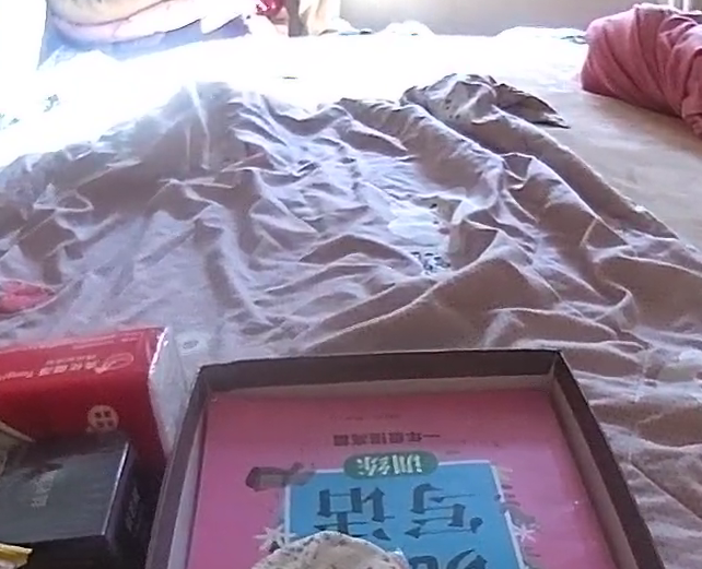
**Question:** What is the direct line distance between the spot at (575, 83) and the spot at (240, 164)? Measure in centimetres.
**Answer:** 82.0

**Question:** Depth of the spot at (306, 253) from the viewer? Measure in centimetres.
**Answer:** 62.6

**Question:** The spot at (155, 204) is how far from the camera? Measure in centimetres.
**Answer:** 71.5

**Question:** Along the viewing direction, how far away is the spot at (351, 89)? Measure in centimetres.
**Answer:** 110.1

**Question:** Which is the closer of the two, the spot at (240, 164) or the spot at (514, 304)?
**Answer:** spot at (514, 304)

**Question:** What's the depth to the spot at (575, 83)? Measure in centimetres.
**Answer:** 128.4

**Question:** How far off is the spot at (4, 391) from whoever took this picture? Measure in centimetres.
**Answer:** 32.3

